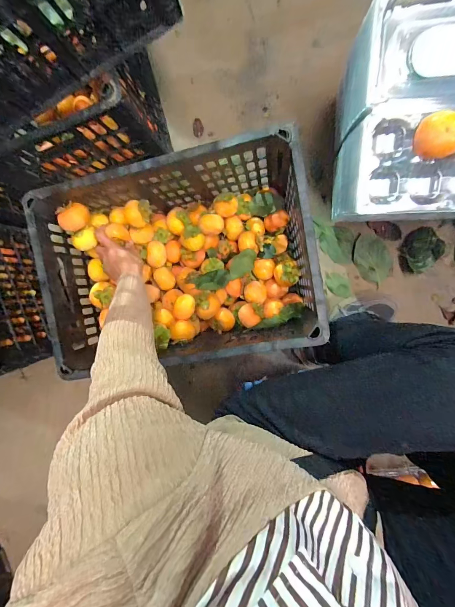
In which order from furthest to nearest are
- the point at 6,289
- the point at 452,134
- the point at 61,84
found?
the point at 6,289 > the point at 61,84 > the point at 452,134

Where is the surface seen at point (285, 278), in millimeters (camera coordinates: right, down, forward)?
(127, -54, 640)

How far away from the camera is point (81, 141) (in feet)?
1.97

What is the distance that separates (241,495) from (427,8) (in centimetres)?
63.4

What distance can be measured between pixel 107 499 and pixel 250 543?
98 mm

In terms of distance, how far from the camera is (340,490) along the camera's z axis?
1.224 feet

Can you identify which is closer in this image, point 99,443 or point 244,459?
point 99,443

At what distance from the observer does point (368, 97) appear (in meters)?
0.44

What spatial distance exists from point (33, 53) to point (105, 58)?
10.2cm

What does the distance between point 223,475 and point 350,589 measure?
0.13m

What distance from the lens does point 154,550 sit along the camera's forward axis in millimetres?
162

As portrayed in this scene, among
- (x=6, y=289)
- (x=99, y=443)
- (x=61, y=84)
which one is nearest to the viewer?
(x=99, y=443)

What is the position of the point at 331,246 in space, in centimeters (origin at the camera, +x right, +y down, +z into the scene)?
(25.5, -13.9, 71.9)

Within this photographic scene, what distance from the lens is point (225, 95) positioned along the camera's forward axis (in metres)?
0.73

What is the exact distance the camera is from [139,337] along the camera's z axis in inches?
16.95

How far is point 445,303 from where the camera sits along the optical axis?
686 mm

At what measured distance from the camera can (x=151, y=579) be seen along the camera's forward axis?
0.510ft

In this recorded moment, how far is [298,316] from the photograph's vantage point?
605 mm

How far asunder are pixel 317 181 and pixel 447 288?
39.6cm

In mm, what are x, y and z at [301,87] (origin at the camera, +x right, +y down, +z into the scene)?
(174, -510, 695)

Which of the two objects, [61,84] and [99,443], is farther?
[61,84]

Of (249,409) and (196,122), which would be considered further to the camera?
(196,122)

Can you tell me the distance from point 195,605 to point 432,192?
57.1cm
